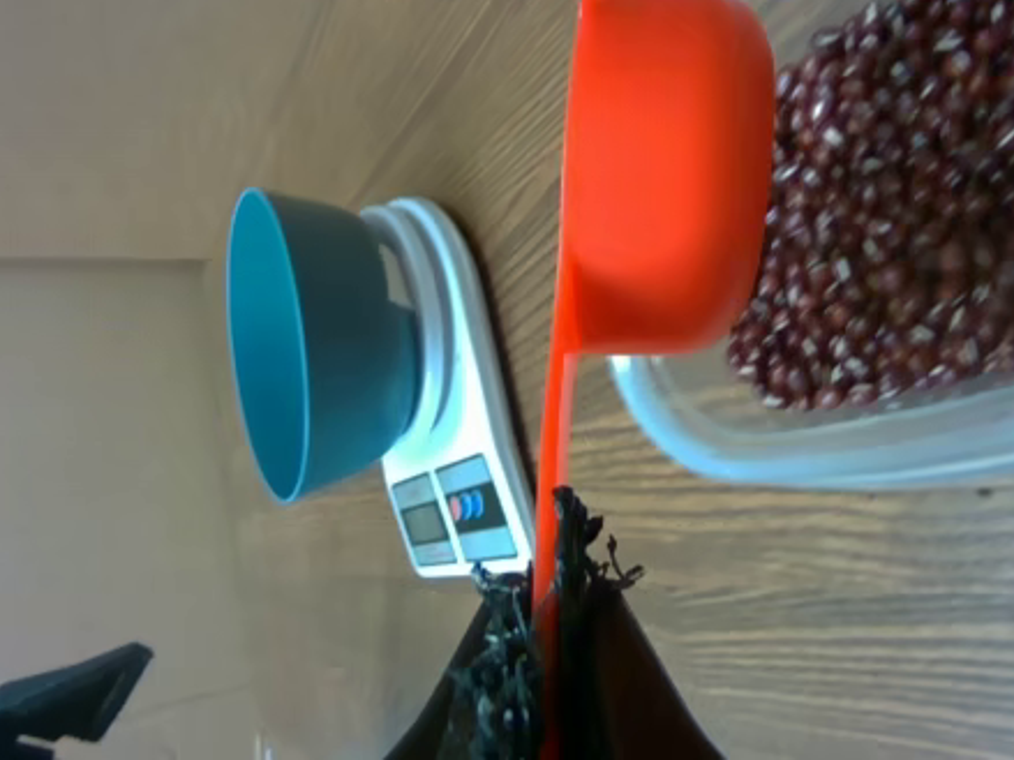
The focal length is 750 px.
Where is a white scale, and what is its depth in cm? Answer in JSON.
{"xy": [451, 463], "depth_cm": 41.0}
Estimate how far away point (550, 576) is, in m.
0.08
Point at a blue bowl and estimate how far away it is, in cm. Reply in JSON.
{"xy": [322, 340], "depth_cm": 33.4}
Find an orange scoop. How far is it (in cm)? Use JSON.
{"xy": [666, 169], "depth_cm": 10.0}
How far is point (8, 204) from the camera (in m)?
0.82
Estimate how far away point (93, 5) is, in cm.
55.2
